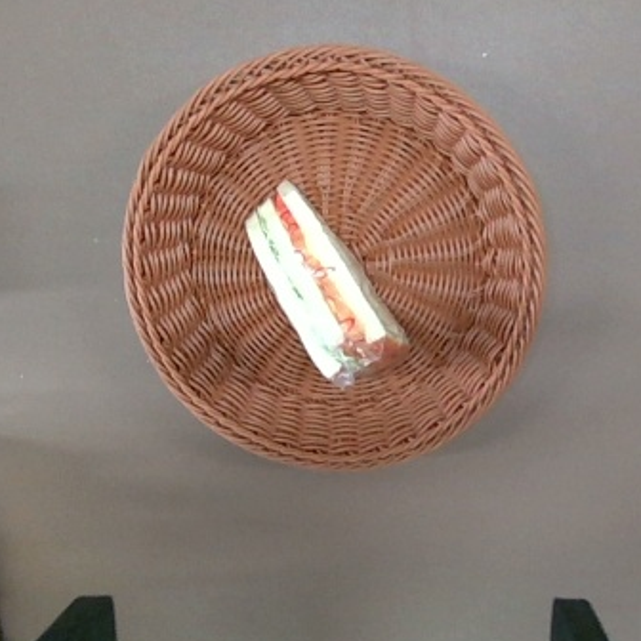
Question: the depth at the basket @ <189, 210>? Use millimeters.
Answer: About 539 mm

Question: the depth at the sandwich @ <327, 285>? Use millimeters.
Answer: About 478 mm

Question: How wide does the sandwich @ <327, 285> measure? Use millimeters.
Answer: About 57 mm

